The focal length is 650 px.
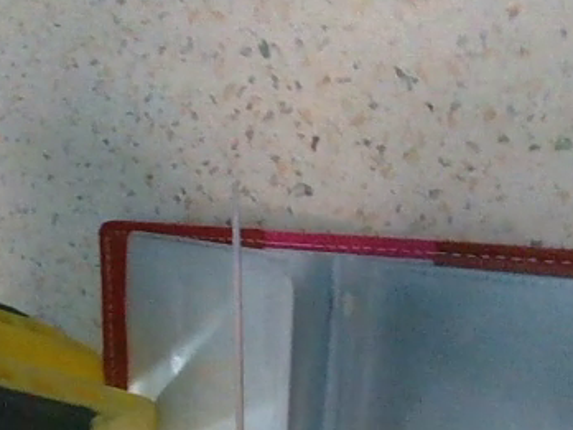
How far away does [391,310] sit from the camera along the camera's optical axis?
143 mm

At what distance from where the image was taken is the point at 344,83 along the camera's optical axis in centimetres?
15.8

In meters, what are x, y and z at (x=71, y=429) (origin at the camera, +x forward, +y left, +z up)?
(0.136, 0.048, -0.047)

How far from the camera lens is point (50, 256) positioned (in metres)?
0.218

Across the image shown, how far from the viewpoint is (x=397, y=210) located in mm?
149

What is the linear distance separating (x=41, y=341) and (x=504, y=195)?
131 mm

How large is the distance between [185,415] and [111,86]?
4.10 inches

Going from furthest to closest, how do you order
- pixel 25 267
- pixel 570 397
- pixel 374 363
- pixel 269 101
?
pixel 25 267
pixel 269 101
pixel 374 363
pixel 570 397

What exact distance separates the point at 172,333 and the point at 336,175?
2.42 inches

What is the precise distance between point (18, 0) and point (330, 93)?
0.447 feet

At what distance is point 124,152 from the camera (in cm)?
19.9

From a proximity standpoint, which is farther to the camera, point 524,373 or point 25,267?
point 25,267

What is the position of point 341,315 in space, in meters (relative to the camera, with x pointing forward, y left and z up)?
(0.146, -0.012, -0.023)

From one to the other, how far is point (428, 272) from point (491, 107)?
0.036 m

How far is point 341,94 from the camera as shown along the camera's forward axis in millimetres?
158

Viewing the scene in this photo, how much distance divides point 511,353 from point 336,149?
62 millimetres

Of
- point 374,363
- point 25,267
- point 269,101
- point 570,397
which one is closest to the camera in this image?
point 570,397

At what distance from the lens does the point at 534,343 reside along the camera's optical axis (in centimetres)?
12.5

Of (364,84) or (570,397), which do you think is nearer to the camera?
(570,397)

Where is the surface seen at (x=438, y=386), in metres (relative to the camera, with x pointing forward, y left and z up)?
(0.133, -0.031, -0.036)

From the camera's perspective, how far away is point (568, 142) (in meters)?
0.131

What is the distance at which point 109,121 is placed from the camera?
203 millimetres

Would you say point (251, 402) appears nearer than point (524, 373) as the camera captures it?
No
